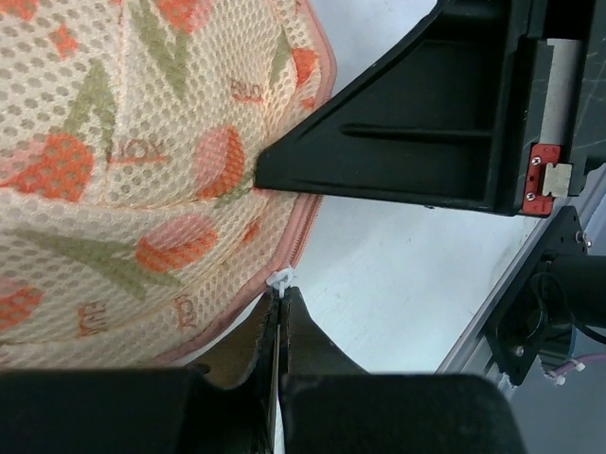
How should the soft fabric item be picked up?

Pinch it gently by its edge and lift slowly so the fabric doesn't snag or tear.

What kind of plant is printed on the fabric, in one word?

Flowers

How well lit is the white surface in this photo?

Fairly bright and evenly lit

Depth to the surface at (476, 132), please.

11.8 cm

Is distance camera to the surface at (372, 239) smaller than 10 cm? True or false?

False

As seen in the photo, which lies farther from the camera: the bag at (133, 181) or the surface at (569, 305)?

The surface at (569, 305)

